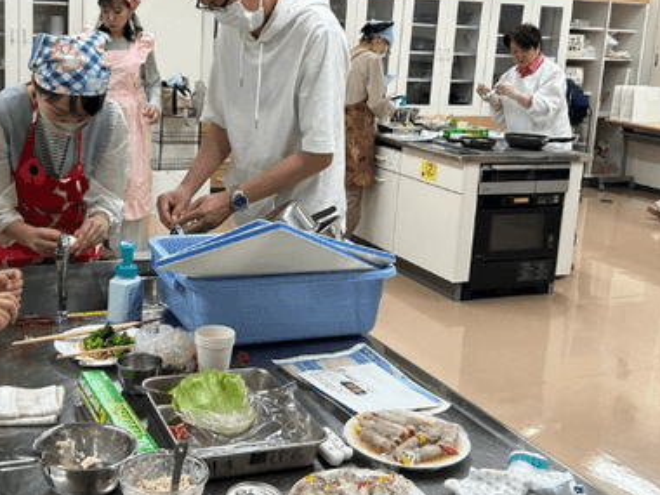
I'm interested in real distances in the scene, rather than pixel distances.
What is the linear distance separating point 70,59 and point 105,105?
13.7 inches

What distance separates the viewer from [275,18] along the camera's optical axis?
2.28 metres

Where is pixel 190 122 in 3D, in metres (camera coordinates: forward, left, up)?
(6.51, 1.06, 0.95)

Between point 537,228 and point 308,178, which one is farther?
point 537,228

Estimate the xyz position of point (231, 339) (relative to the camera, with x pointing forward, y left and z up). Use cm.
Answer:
(164, 19, -17)

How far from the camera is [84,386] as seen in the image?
1.60 meters

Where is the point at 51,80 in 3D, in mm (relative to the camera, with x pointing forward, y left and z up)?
(2101, 693, 414)

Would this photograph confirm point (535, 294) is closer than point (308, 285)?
No

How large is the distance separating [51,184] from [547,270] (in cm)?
370

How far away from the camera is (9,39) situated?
6534mm

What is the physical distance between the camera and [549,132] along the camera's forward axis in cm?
562

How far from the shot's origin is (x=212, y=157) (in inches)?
101

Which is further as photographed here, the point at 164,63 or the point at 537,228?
the point at 164,63

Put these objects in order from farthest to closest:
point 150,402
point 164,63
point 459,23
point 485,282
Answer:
point 459,23 → point 164,63 → point 485,282 → point 150,402

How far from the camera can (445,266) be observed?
5215 millimetres

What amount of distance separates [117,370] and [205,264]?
0.27 m

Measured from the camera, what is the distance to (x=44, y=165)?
2403 millimetres

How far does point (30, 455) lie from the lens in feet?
4.48

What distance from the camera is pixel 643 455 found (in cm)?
346

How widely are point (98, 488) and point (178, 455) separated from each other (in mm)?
145

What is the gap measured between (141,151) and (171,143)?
1245 mm

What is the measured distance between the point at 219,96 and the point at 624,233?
5.42 meters

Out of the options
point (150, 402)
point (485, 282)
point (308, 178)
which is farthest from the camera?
point (485, 282)
